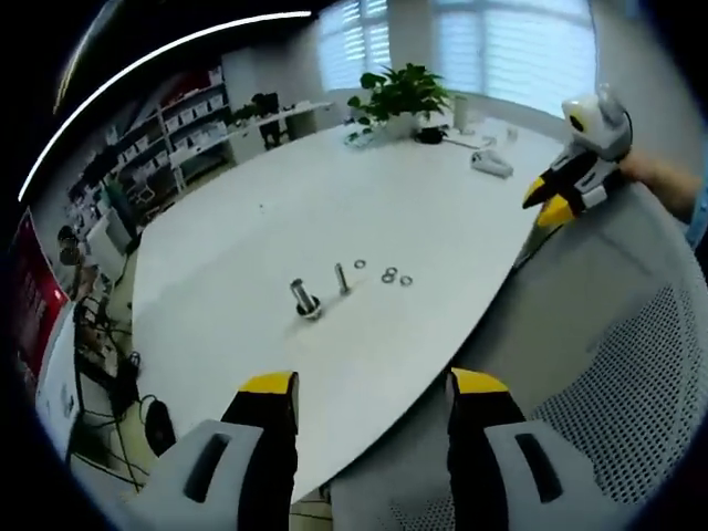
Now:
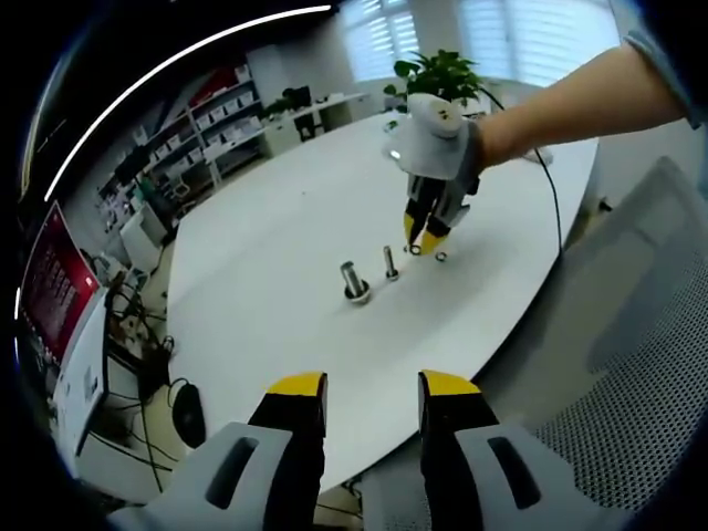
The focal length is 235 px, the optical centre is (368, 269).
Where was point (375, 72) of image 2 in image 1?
[346, 81]
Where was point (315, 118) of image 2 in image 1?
[281, 126]
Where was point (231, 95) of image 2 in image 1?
[202, 98]
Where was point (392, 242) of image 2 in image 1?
[343, 260]
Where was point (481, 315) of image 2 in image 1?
[433, 329]
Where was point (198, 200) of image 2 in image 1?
[162, 207]
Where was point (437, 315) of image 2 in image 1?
[389, 329]
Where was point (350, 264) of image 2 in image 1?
[299, 282]
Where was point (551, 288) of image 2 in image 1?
[504, 300]
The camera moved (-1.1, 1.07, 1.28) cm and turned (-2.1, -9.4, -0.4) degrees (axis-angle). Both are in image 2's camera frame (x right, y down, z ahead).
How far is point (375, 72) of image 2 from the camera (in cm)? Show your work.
Same point in image 1: (346, 81)
Lens distortion: too large to triangulate
Estimated depth ≈ 274.1 cm
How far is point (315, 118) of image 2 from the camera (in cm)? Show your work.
Same point in image 1: (281, 126)
Lens distortion: too large to triangulate
Estimated depth ≈ 359.4 cm
